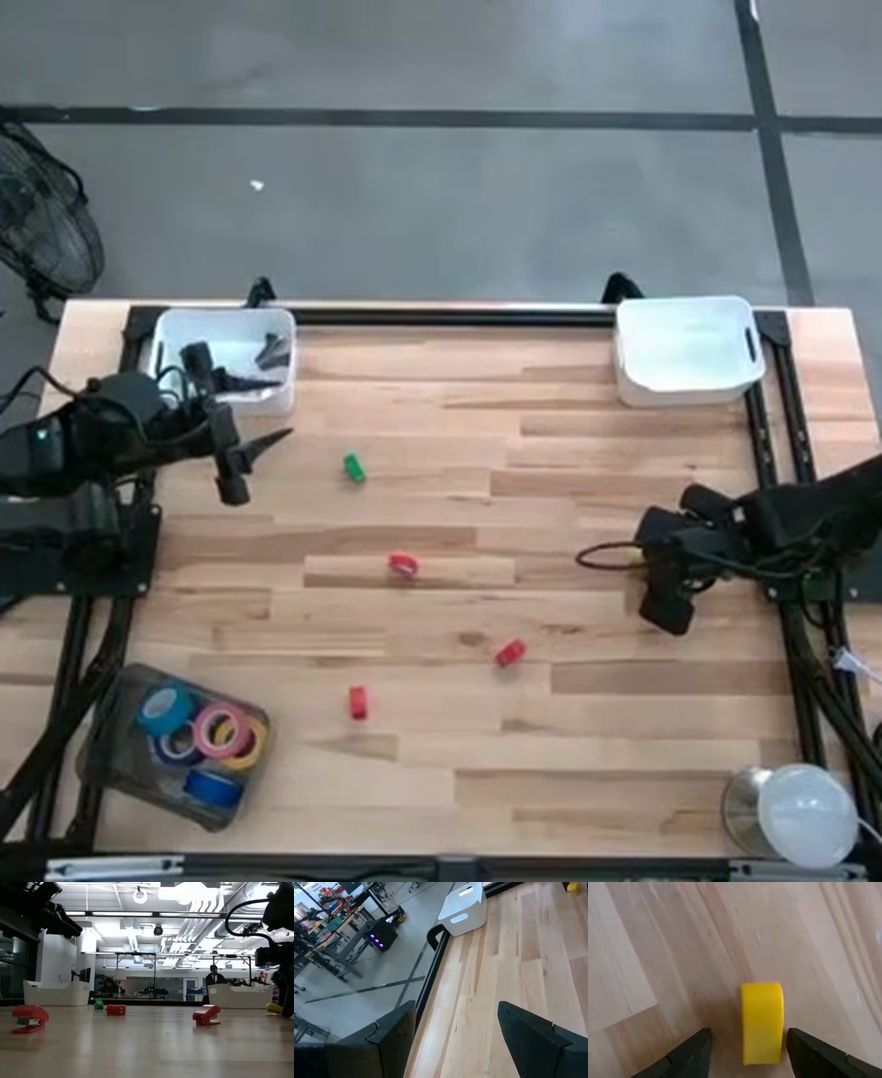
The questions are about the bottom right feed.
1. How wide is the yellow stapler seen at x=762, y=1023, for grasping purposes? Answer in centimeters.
Something like 1.8 centimeters.
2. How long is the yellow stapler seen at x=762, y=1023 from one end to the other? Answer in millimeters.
About 37 millimeters, I think.
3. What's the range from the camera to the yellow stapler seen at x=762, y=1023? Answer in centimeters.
Roughly 9.0 centimeters from the viewpoint.
